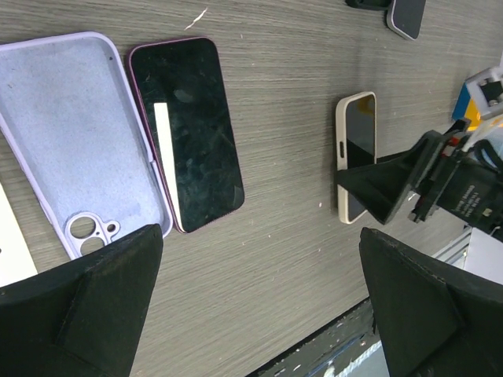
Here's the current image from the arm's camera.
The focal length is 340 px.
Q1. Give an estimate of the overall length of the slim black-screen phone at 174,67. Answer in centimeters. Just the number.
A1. 14.4

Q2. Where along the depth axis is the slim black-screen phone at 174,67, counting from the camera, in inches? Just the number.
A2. 9.5

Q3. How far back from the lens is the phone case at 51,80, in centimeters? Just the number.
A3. 20.0

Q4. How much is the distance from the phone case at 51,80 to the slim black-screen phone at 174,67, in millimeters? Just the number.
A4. 78

